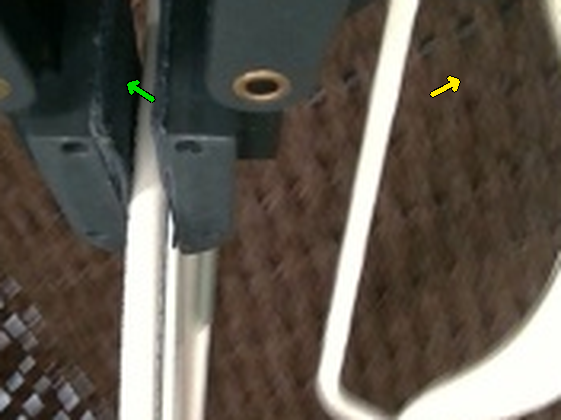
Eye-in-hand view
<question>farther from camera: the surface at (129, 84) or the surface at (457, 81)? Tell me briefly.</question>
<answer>The surface at (457, 81) sits farther back.</answer>
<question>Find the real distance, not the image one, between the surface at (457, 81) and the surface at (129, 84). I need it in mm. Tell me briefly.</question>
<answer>About 146 millimetres apart.</answer>
